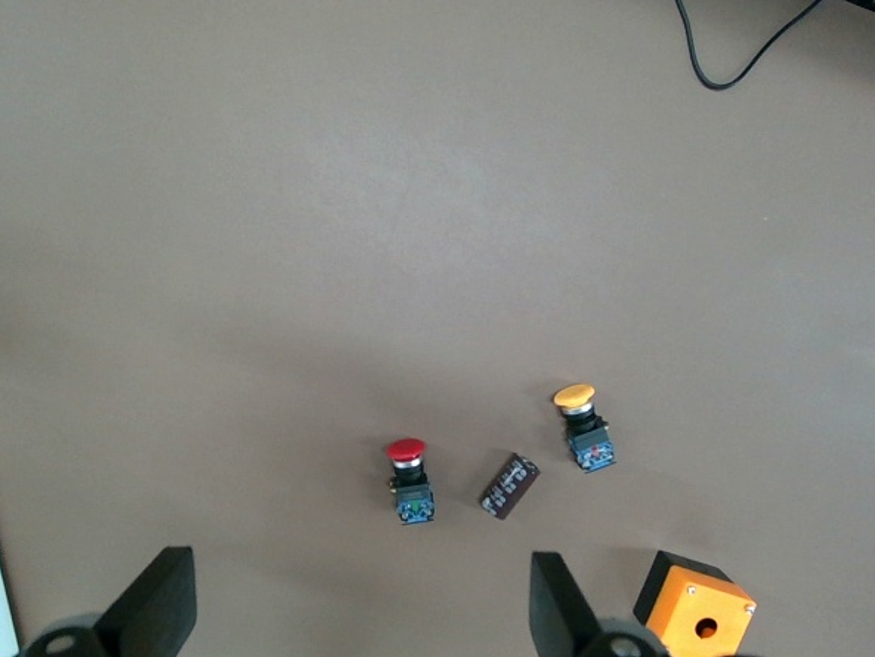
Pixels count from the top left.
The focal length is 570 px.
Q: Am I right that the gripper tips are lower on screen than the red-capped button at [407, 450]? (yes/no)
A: yes
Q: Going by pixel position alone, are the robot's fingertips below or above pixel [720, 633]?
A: above
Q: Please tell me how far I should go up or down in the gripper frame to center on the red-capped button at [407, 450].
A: 7.4 centimetres down
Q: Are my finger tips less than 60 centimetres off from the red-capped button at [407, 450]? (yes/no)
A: yes
